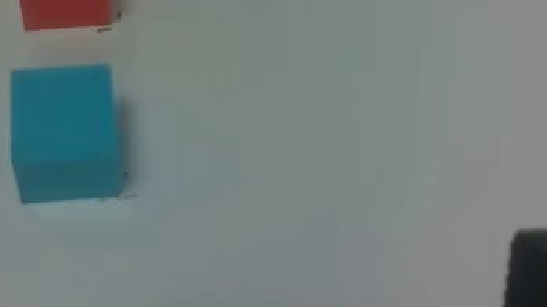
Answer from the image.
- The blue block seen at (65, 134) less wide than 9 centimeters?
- yes
